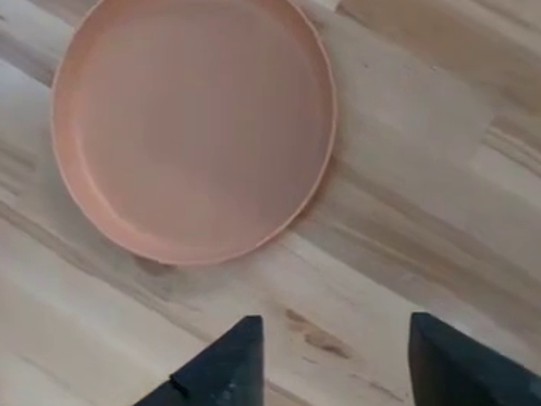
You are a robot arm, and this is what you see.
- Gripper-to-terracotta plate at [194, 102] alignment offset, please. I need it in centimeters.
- left 7.4 cm, then up 3.1 cm
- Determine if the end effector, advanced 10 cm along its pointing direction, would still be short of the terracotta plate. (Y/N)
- Y
